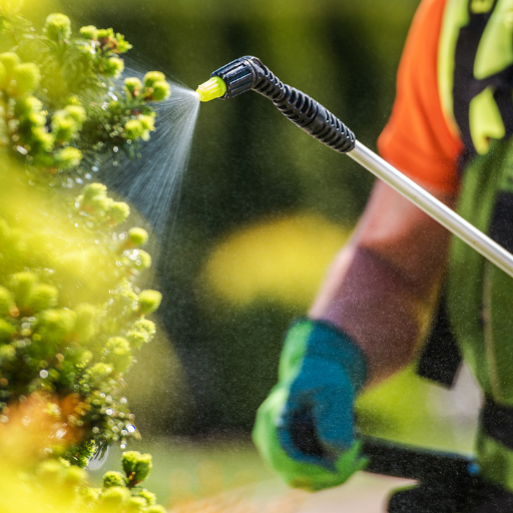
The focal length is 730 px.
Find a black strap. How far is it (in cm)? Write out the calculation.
Location: (440, 351)
Endpoints: (439, 384), (444, 294)
Size in pixels = √((444 − 439)² + (384 − 294)²) = 90 px
Actual size ≈ 9.0 cm
Distance from the camera = focal length × actual size ÷ size in pixels = 730 × 9.0 ÷ 90 = 73.0 cm
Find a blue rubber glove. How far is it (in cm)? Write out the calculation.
Location: (314, 403)
Endpoints: (304, 487), (322, 323)
Size in pixels = √((322 − 304)² + (487 − 323)²) = 165 px
Actual size ≈ 16.1 cm
Distance from the camera = focal length × actual size ÷ size in pixels = 730 × 16.1 ÷ 165 = 71.2 cm
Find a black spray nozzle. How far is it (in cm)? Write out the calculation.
Location: (281, 98)
Endpoints: (216, 70), (355, 140)
Size in pixels = √((355 − 216)² + (140 − 70)²) = 156 px
Actual size ≈ 10.4 cm
Distance from the camera = focal length × actual size ÷ size in pixels = 730 × 10.4 ÷ 156 = 48.7 cm
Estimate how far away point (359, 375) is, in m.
0.720
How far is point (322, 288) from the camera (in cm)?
71.9
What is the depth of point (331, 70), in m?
0.704
